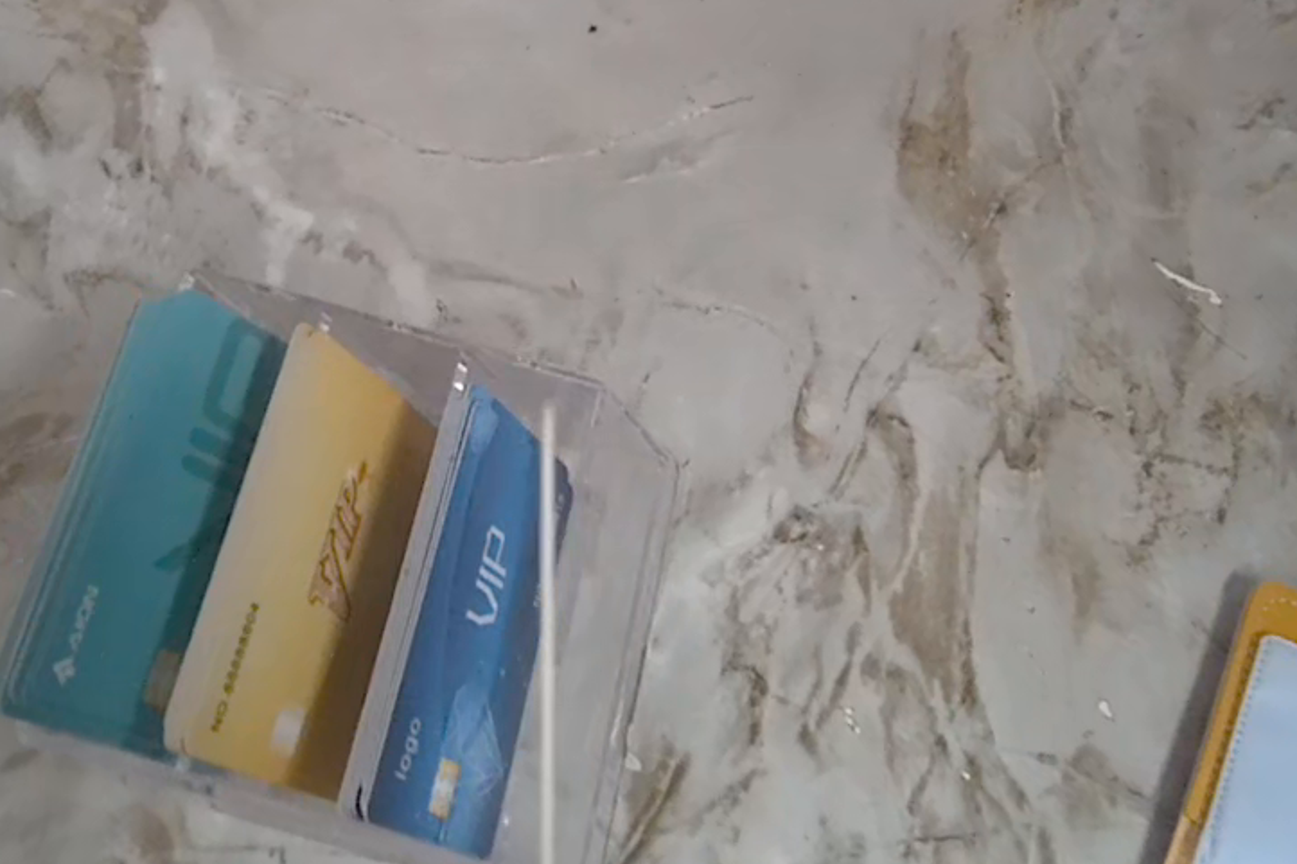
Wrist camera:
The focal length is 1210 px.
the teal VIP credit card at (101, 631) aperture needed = 34 mm
